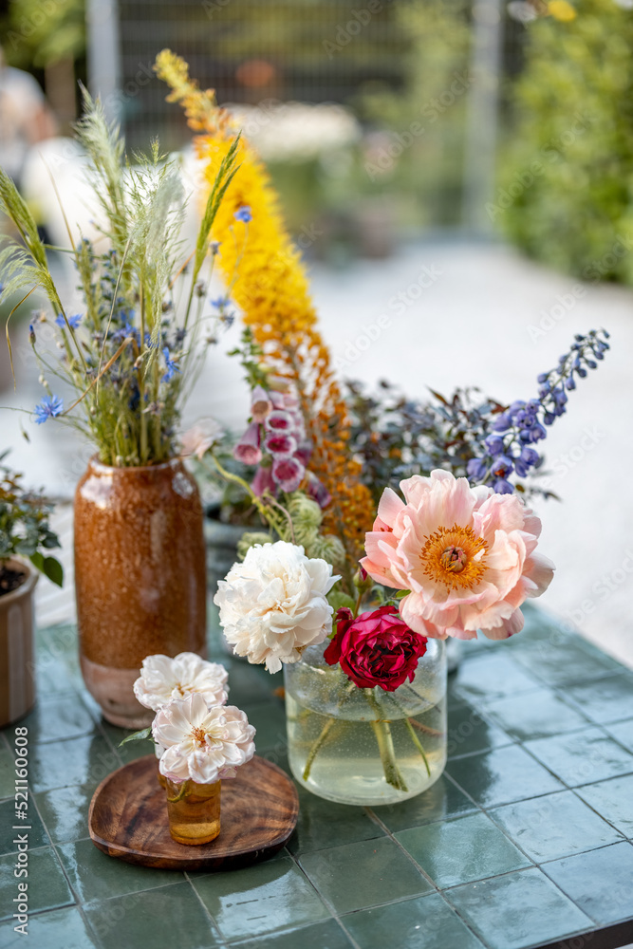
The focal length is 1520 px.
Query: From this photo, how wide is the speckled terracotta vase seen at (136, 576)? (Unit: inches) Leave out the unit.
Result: 4.3
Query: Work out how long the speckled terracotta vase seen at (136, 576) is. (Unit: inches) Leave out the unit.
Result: 8.5
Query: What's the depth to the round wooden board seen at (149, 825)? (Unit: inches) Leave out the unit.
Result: 45.4
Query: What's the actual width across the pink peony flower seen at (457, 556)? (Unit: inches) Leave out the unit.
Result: 4.9
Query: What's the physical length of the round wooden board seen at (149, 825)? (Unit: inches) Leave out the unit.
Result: 6.3
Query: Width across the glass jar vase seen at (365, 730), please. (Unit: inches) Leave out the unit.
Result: 4.8
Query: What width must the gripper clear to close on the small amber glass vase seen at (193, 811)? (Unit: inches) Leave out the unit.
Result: 1.8
